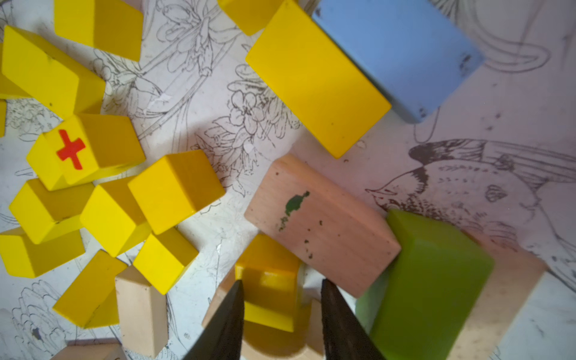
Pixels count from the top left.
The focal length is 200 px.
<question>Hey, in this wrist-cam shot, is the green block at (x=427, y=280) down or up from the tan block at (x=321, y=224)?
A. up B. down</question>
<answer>B. down</answer>
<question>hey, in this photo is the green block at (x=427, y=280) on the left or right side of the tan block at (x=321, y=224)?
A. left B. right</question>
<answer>B. right</answer>
